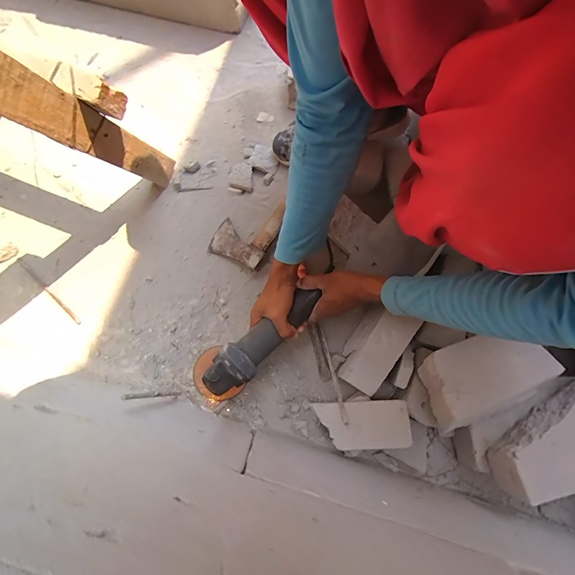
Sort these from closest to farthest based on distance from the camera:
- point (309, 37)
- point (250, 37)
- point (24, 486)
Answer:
point (24, 486) → point (309, 37) → point (250, 37)

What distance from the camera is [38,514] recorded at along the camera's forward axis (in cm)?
19.7

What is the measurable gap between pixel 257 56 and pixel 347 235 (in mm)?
515

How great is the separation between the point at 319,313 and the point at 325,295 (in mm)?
38

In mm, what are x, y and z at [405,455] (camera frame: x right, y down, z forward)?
(209, 297, 551)

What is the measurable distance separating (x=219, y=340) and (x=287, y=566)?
42.1 centimetres

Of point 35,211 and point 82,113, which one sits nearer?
point 82,113

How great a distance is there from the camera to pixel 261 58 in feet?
2.45

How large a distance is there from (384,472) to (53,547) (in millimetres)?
485

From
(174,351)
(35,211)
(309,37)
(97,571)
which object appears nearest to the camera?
(97,571)

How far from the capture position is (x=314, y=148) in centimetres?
40.7

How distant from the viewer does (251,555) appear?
0.722ft

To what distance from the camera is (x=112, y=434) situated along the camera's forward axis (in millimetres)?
340

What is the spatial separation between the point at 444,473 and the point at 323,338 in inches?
12.57

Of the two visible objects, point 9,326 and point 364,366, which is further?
point 9,326

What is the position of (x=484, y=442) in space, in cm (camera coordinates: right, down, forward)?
(31.6, 24.8, 50.1)

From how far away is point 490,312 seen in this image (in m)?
0.34

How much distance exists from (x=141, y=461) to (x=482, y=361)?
482mm

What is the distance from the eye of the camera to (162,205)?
2.217 ft

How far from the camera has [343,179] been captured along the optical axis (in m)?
0.44

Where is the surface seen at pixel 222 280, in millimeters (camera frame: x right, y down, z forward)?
(-133, -15, 639)

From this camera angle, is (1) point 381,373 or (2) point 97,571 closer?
(2) point 97,571

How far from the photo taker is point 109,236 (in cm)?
65.8
